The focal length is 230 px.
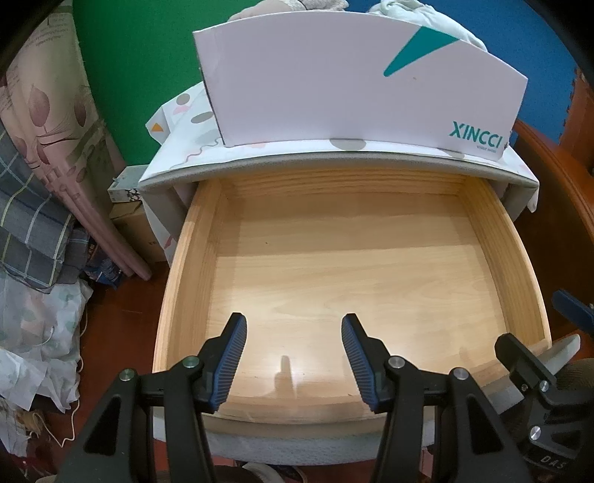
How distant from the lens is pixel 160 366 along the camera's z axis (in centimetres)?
15.3

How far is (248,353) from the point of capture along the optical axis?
0.228m

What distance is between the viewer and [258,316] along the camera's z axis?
0.820ft

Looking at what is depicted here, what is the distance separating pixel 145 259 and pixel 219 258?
22.39 inches

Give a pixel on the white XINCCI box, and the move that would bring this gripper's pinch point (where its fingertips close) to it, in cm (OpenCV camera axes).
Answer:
(353,85), offset (4.6, -16.5, 0.4)

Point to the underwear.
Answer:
(419, 15)

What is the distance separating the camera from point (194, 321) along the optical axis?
8.60 inches

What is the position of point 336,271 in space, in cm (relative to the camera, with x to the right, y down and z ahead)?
(5.1, 1.8, 27.0)

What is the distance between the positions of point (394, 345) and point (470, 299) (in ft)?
0.425

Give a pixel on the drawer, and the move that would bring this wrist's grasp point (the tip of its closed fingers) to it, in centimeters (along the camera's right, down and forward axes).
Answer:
(192, 267), offset (-10.8, -2.2, 9.8)

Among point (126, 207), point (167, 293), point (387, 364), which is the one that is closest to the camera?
point (387, 364)

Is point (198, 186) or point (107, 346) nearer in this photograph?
point (198, 186)

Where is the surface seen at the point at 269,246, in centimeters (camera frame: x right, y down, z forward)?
(-3.1, -1.2, 29.7)

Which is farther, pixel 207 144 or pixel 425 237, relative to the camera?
pixel 425 237

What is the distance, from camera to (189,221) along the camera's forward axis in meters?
0.236

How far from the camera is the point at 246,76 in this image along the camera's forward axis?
0.431 ft

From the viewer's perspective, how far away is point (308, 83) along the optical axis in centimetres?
13.6

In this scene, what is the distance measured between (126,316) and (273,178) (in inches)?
27.13

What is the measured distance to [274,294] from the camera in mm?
262

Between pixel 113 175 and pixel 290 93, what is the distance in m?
0.666
